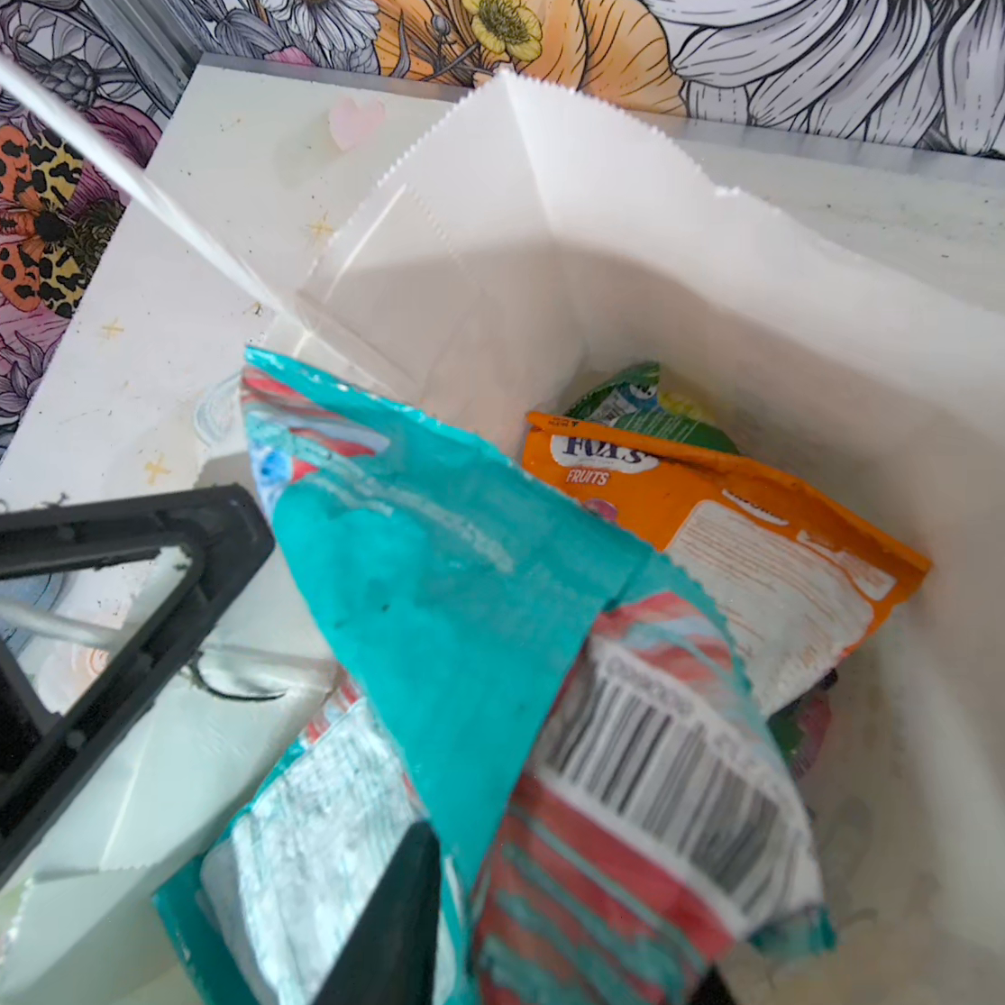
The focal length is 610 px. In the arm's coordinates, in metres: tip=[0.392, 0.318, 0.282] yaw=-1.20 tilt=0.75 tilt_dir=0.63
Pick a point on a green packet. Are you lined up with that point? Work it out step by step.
Green packet: at (634, 403)
Going straight down, the gripper lands at: (629, 723)
Offset right in the image ~ 0.014 m
Offset up in the image ~ 0.122 m
Image right, in the arm's axes = (cos(yaw), sin(yaw)) = (cos(-1.20), sin(-1.20)) = (0.362, -0.932)
Image up, in the arm's axes = (-sin(yaw), cos(yaw)) = (0.932, 0.362)
Move = offset right * image right + offset up * image up = 0.014 * (0.362, -0.932) + 0.122 * (0.932, 0.362) = (0.119, 0.031) m
Target = tip + move = (0.392, 0.318) + (0.119, 0.031) = (0.511, 0.349) m
Length of the move = sqrt(0.119**2 + 0.031**2) = 0.123 m
Lined up (within 0.02 m)? 0.123 >= 0.02, so no
